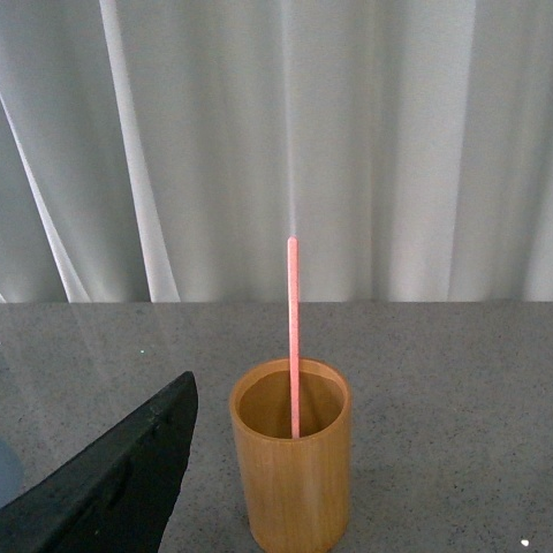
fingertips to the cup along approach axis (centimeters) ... 11.5
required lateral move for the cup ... left
